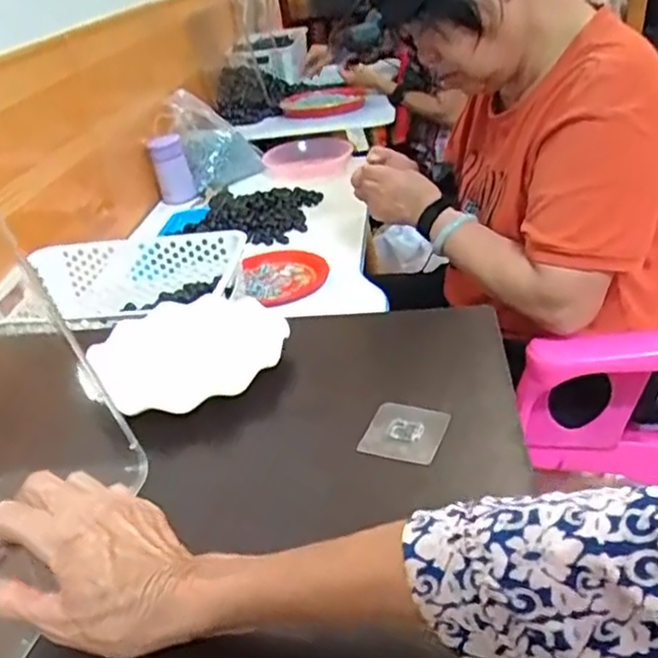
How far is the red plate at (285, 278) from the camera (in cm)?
103.8
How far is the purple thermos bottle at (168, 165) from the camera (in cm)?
137.1
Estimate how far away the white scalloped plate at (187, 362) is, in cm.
63.8
